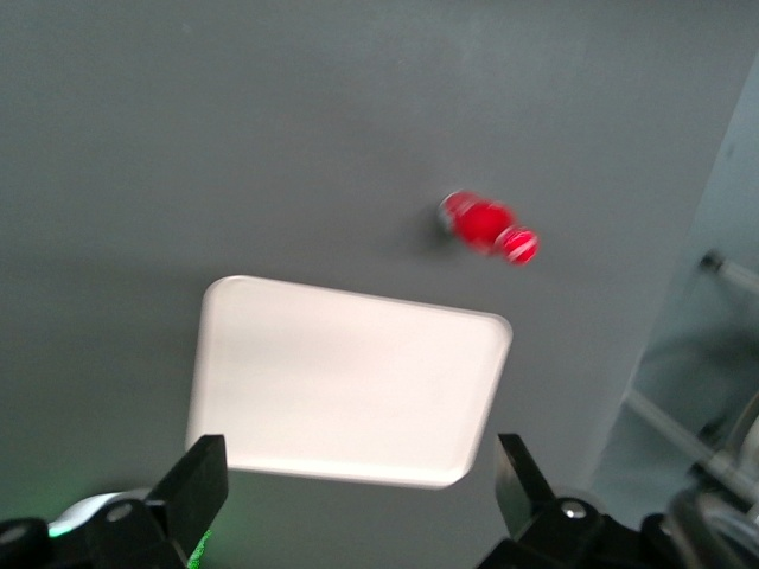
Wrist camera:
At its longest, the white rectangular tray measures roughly 38.3 cm.
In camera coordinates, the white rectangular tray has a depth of 57.3 cm.
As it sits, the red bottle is 17.7 cm tall.
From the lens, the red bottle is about 41.0 cm away.
